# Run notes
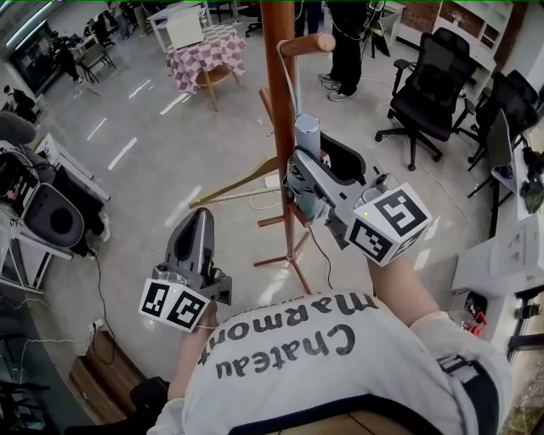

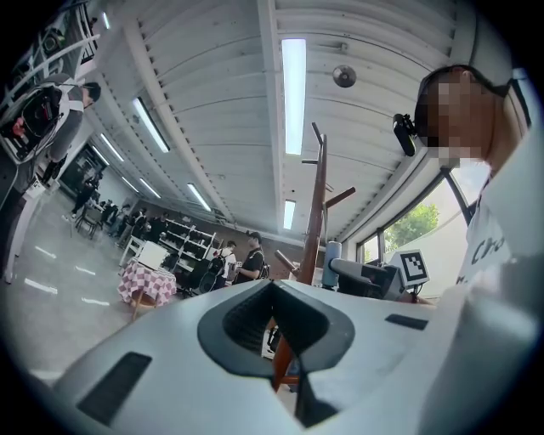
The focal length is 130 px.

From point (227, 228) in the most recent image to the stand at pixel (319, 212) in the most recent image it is 481 centimeters.
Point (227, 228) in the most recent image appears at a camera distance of 475 centimeters.
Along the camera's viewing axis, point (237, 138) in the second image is 192 centimeters out.
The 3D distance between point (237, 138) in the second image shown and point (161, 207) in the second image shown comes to 520 centimeters.
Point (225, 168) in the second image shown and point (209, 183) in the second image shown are 90 centimeters apart.
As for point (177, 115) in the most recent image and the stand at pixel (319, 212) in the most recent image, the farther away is point (177, 115) in the most recent image.
